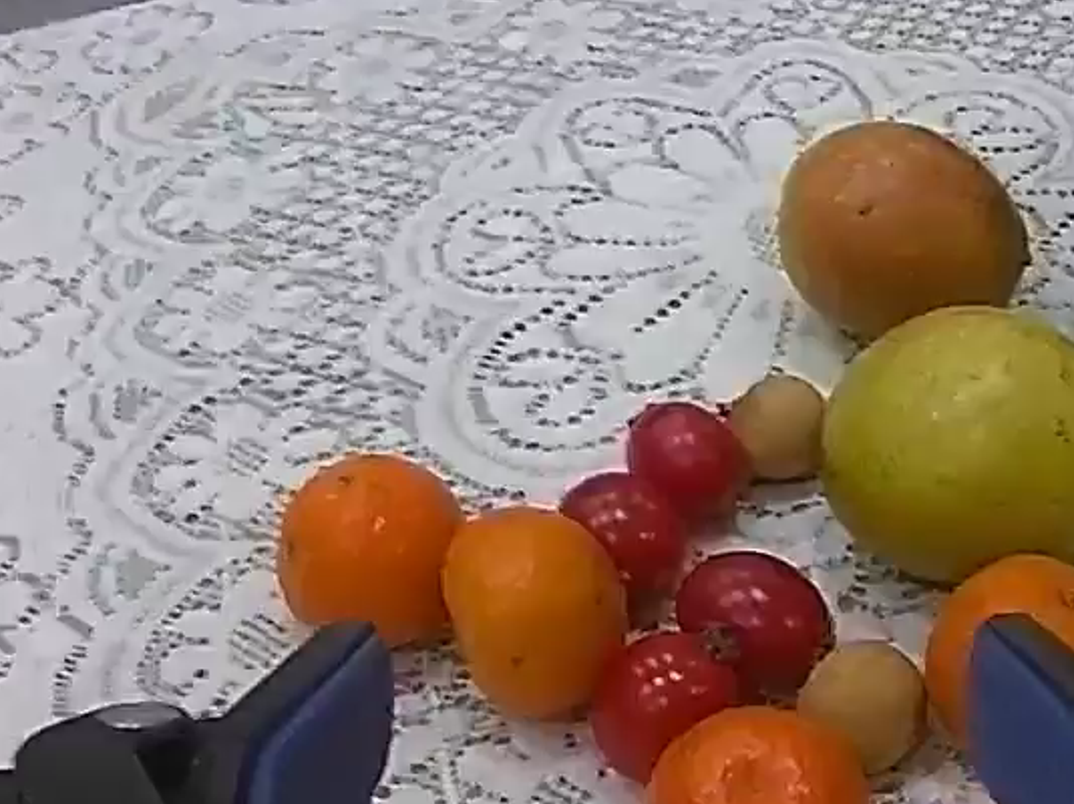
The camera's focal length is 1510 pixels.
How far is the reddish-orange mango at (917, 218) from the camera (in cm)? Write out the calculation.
Physical span ≈ 6.4 cm
Edge pixels: (781, 258), (1009, 191)
Span in the image = sqrt((1009 - 781)^2 + (258 - 191)^2) = 238 px
Distance = focal length * physical span / span in the image = 1510 * 6.4 / 238 = 40.6 cm
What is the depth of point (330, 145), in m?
0.539
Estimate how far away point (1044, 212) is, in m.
0.471
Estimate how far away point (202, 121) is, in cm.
56.7
